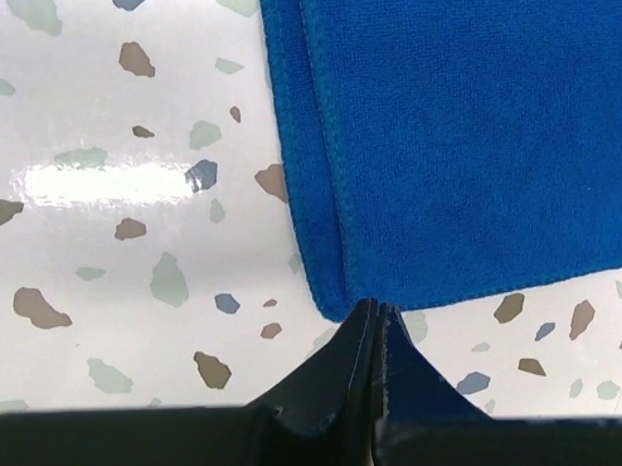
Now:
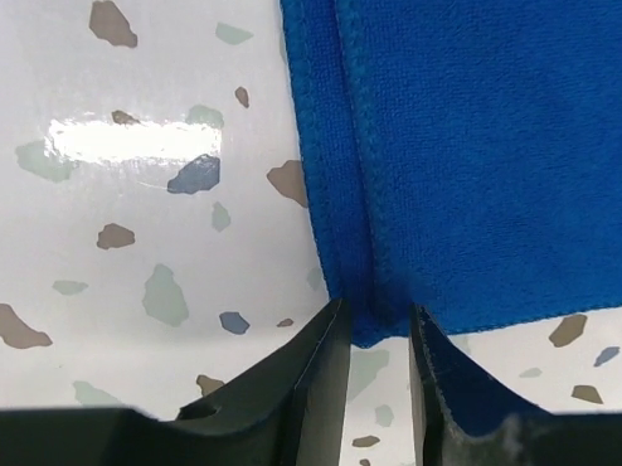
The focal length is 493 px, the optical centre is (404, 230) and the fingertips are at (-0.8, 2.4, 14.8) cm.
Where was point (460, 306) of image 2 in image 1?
[415, 283]
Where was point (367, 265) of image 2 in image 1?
[337, 249]
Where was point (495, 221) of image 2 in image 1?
[439, 210]
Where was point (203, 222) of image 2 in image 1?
[202, 216]
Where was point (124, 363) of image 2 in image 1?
[132, 340]
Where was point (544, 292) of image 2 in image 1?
[484, 271]
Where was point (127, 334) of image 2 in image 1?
[136, 314]
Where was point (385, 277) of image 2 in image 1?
[352, 259]
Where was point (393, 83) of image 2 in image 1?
[353, 101]
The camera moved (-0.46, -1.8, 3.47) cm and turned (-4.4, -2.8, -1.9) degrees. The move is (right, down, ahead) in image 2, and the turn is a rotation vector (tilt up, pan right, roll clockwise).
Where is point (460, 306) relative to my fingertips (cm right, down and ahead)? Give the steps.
Same point in image 1: (415, 283)
Lens distortion: small
Without the rotation = (415, 283) rotated by (4.4, 2.8, 1.9) degrees = (438, 246)
Disparity in y = 246 - 306 = -60 px
Pixels from centre = 246 - 230 = 16 px
Depth = (focal length * move down - pixels from centre * move ahead) / disparity = (493 * (-1.8) - 16 * 3.47) / (-60) = (-887.4 - 55.52) / (-60) = -942.92 / (-60) = 15.7 cm
Right of the camera = (x - centre x) * depth / focal length = (460 - 404) * 15.7 / 493 = 1.8 cm
Down from the camera = (y - centre y) * depth / focal length = (306 - 230) * 15.7 / 493 = 2.4 cm
From the fingertips = (right, down, depth) - fingertips = (1.8, 2.4, 15.7) - (-0.8, 2.4, 14.8) = (2.6, 0.0, 0.9) cm
Is that point where the fingertips would close? maybe
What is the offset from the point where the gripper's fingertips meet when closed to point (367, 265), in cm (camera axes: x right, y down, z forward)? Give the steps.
Same point in image 1: (337, 249)
Lens distortion: small
Without the rotation = (337, 249) rotated by (4.4, 2.8, 1.9) degrees = (361, 209)
Disparity in y = 209 - 265 = -56 px
Pixels from centre = 209 - 230 = -21 px
Depth = (focal length * move down - pixels from centre * move ahead) / disparity = (493 * (-1.8) - (-21) * 3.47) / (-56) = (-887.4 - (-72.87)) / (-56) = -814.53 / (-56) = 14.5 cm
Right of the camera = (x - centre x) * depth / focal length = (367 - 404) * 14.5 / 493 = -1.1 cm
Down from the camera = (y - centre y) * depth / focal length = (265 - 230) * 14.5 / 493 = 1.0 cm
From the fingertips = (right, down, depth) - fingertips = (-1.1, 1.0, 14.5) - (-0.8, 2.4, 14.8) = (-0.3, -1.4, -0.3) cm
Is that point where the fingertips would close? maybe
